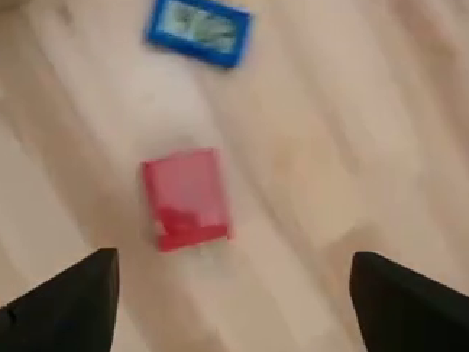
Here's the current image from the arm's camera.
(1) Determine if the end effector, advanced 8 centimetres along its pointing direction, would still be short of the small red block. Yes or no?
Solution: Yes.
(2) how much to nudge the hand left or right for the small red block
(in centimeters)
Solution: Left: 1.3 centimetres.
